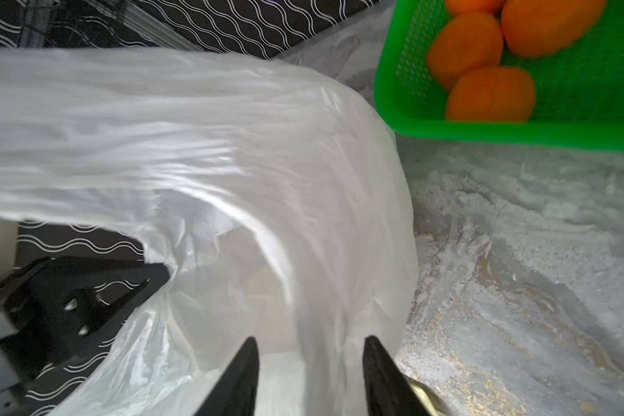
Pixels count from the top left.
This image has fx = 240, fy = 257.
Question: Say the depth of the green basket near 465,136.
1) 38.4 centimeters 2) 21.9 centimeters 3) 67.2 centimeters
Answer: 2)

Question: Gripper needs to go left or right to reach the oranges near 465,45?
1) right 2) left
Answer: 1)

Question: how far is the oranges near 465,45 in front of gripper along the direction its pointing
1) 15.4 centimeters 2) 25.3 centimeters
Answer: 2)

Question: In the eye-in-hand camera, how far vertically is the green basket near 465,136 from the gripper's approach line?
1) down by 4.8 centimeters 2) up by 4.8 centimeters
Answer: 2)

